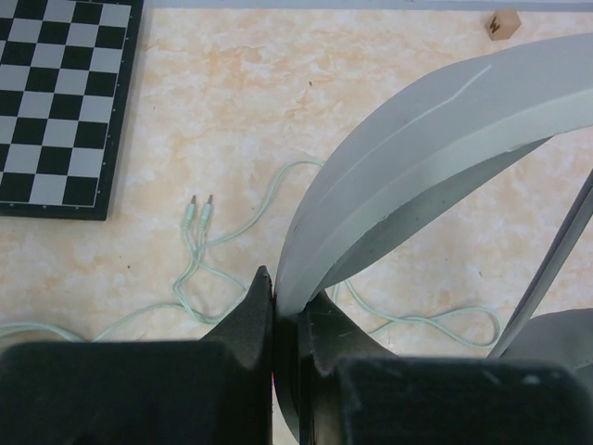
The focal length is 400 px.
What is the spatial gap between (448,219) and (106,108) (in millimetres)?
445

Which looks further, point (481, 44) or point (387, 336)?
point (481, 44)

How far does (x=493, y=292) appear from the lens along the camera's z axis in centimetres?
48.3

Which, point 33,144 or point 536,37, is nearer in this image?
point 33,144

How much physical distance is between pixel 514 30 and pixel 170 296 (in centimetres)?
60.0

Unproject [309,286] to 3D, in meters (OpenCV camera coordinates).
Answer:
(0.003, 0.016, 0.099)

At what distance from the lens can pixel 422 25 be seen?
59.3 centimetres

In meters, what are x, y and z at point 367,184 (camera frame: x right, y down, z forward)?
(0.016, -0.008, 0.088)

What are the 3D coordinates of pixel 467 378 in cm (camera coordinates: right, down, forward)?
(1.5, 1.4, 3.6)

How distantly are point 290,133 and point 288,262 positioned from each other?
436 millimetres

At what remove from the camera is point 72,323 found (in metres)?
0.427

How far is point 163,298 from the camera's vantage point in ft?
1.458

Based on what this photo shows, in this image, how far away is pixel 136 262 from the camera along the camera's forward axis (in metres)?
0.453

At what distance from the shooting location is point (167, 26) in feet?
1.806

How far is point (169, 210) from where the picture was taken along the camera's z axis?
0.474 m

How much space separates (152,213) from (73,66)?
21.7cm

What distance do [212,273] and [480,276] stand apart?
0.321 metres

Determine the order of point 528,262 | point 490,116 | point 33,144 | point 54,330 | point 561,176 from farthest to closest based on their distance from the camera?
point 561,176, point 528,262, point 33,144, point 54,330, point 490,116

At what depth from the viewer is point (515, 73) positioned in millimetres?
80

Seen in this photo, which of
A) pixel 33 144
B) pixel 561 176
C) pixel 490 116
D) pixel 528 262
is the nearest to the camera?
pixel 490 116

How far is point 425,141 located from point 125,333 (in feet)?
1.412

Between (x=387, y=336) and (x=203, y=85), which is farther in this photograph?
(x=203, y=85)

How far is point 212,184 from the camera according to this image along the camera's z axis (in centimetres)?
48.9
